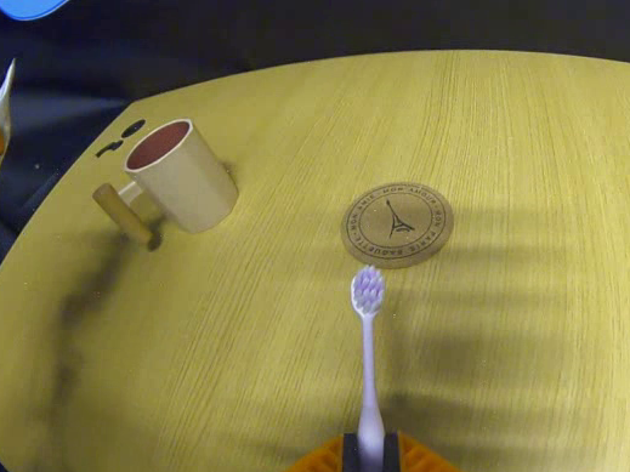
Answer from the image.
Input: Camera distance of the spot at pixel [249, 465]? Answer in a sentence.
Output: The spot at pixel [249, 465] appears at a camera distance of 22.2 cm.
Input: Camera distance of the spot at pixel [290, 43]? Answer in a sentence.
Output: The spot at pixel [290, 43] appears at a camera distance of 54.5 cm.
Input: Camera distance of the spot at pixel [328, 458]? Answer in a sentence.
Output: The spot at pixel [328, 458] appears at a camera distance of 11.3 cm.
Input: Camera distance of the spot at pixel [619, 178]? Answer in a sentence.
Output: The spot at pixel [619, 178] appears at a camera distance of 27.2 cm.
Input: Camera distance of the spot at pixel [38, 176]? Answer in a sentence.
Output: The spot at pixel [38, 176] appears at a camera distance of 79.1 cm.
